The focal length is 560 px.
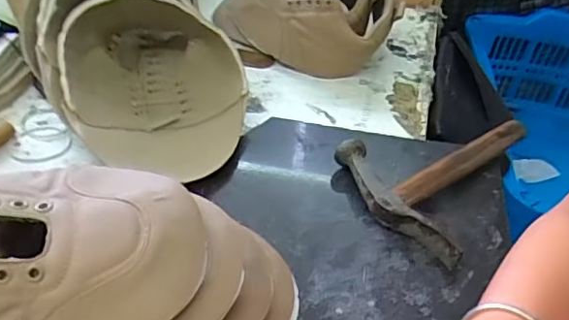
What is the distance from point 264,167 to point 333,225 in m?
0.091

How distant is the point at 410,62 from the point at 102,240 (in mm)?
478

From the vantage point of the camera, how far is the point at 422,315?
41.9 centimetres

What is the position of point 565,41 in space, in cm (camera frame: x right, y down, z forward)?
(53.2, -22.4, 104.8)

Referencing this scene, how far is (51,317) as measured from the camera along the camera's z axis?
0.317 metres

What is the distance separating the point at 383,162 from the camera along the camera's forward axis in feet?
1.802

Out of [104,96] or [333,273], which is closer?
[333,273]

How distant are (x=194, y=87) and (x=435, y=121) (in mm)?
264

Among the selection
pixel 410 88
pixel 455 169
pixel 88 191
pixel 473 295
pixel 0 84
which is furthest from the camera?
pixel 410 88

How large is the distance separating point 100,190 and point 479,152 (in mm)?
344

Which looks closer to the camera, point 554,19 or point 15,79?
point 15,79

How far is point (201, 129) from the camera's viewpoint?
0.551 metres

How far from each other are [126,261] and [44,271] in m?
0.044

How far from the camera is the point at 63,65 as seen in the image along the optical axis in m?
0.523

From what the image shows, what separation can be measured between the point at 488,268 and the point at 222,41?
1.085ft

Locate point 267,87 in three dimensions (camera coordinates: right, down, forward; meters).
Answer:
(-0.019, -0.081, 0.648)

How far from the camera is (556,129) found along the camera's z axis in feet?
3.586

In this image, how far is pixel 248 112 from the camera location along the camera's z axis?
2.023 feet

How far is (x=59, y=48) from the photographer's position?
20.77 inches

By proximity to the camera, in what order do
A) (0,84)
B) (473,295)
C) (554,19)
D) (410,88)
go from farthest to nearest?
(554,19) > (410,88) > (0,84) > (473,295)

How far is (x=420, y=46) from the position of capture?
72.5cm

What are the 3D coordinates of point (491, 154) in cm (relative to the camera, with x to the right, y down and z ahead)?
(20.3, -0.5, 54.0)
